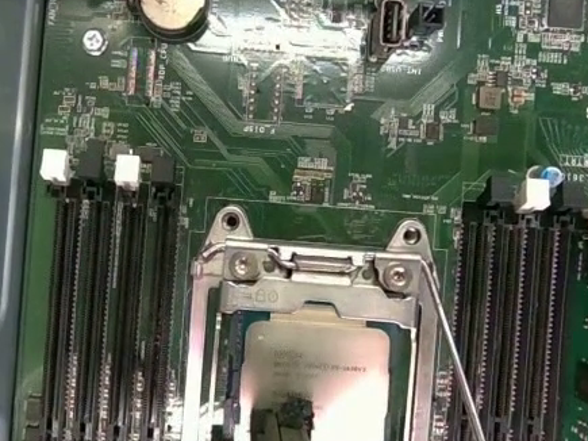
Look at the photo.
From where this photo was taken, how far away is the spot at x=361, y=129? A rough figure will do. 17 centimetres
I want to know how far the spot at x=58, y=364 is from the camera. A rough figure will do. 16 centimetres
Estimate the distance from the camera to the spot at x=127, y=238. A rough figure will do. 16 centimetres
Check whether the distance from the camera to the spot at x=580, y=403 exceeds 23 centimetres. no
